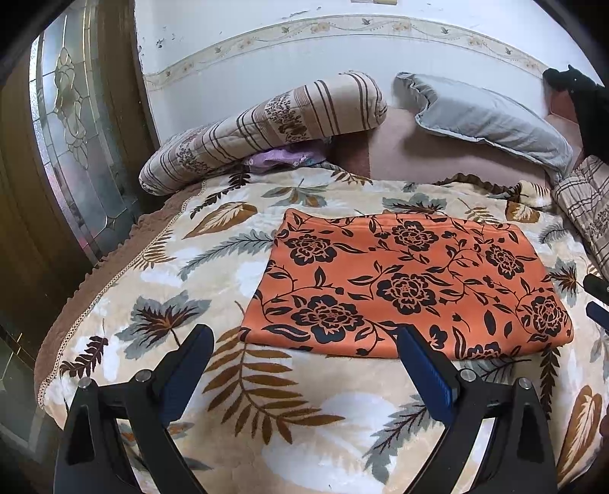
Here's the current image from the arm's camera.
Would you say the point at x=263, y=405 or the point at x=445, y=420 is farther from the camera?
The point at x=263, y=405.
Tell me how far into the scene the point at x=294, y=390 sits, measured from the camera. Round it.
0.21 m.
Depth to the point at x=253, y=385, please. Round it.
0.21 m.
